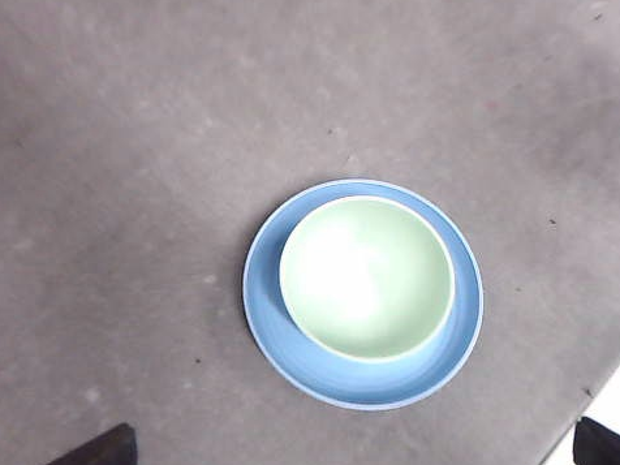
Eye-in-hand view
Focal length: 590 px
Question: How far forward along the gripper's axis does the plate seen at <267, 323> sit relative to the gripper's fingertips? Roughly is fine. Use a full sentence.
Answer: Along the gripper's pointing direction, the plate seen at <267, 323> lies ahead of the fingertips by 34 cm.

Question: Looking at the image, how far left or right of the fingertips is the plate seen at <267, 323>? Roughly is fine. Use a full sentence.
Answer: To be in line with the plate seen at <267, 323>, the fingertips should slide 7 cm left.

